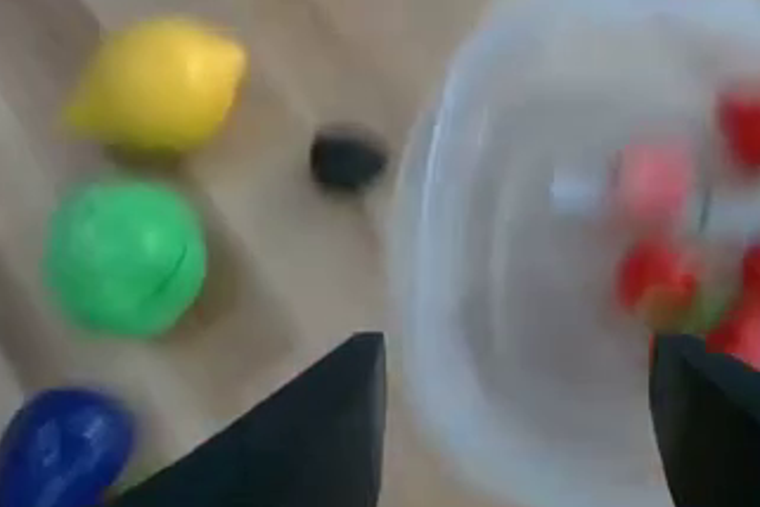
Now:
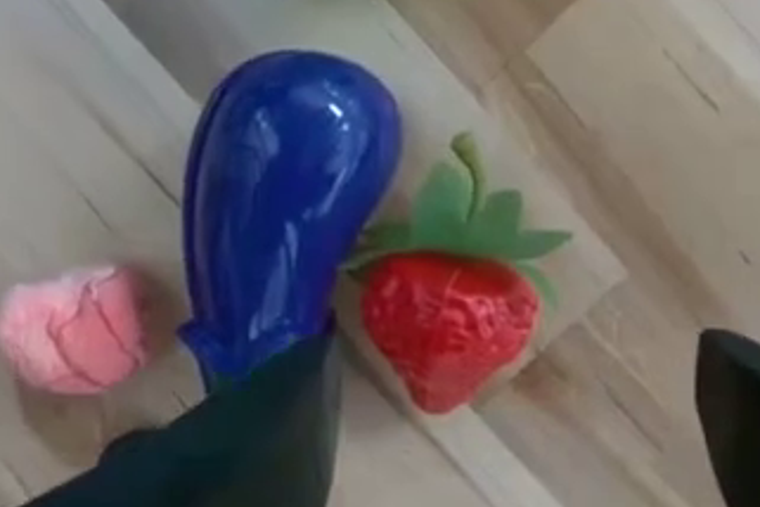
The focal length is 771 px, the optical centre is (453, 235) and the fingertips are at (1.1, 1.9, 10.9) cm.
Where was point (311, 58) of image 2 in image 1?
[82, 397]
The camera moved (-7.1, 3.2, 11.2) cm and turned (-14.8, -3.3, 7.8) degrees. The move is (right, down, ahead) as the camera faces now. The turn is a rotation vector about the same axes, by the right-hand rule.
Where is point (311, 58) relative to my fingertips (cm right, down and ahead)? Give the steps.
Match in image 1: (82, 397)
Lens distortion: small
Without the rotation = (82, 397) rotated by (14.8, 3.3, -7.8) degrees = (155, 238)
Shift in y = 238 - 58 = 180 px
Pixels from centre = 238 - 235 = 3 px
Depth = (focal length × move down - pixels from centre × move ahead) / shift = (771 × 3.2 - 3 × 11.2) / 180 = (2467.2 - 33.6) / 180 = 2433.6 / 180 = 13.5 cm
Right of the camera = (x - centre x) × depth / focal length = (311 - 453) × 13.5 / 771 = -2.5 cm
Down from the camera = (y - centre y) × depth / focal length = (58 - 235) × 13.5 / 771 = -3.1 cm
From the fingertips = (right, down, depth) - fingertips = (-2.5, -3.1, 13.5) - (1.1, 1.9, 10.9) = (-3.6, -5.0, 2.6) cm
If I closed now, would that point be between the fingertips? no
